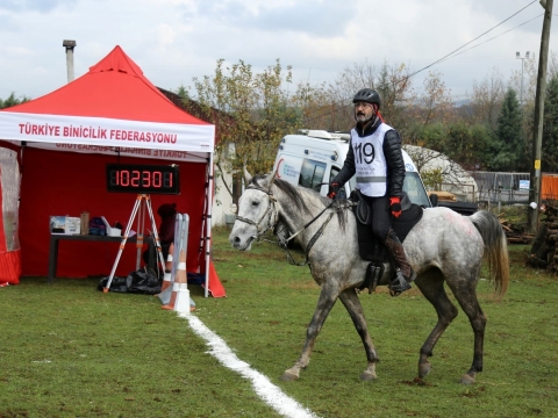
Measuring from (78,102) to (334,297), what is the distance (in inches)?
299

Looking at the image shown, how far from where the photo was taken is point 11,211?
14670mm

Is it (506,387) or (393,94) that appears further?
(393,94)

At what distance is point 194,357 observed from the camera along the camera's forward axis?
865 centimetres

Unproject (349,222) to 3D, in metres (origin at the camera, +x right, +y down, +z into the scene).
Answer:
(0.69, 0.13, 8.03)

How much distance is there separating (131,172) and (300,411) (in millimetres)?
8419

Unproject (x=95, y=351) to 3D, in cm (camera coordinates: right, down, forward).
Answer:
(-195, 152, 876)

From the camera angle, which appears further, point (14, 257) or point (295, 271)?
point (295, 271)

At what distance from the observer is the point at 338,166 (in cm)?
1984

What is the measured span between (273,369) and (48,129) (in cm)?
683

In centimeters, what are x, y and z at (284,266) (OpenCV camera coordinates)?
(12, 134, 1920)

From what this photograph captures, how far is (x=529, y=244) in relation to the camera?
80.0ft

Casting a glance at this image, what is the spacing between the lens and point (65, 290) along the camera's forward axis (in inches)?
548

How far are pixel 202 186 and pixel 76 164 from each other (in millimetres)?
2494

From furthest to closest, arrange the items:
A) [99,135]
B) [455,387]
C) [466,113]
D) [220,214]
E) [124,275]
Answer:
[466,113] → [220,214] → [124,275] → [99,135] → [455,387]

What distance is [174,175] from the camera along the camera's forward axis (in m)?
14.2

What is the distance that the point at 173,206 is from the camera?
1501 cm

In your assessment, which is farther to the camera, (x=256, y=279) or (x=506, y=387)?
(x=256, y=279)

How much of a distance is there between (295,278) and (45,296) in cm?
572

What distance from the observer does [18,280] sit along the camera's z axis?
14366mm

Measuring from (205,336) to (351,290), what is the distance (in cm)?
253

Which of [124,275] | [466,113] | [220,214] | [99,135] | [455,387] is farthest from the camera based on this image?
[466,113]

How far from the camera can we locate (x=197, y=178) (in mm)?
16379
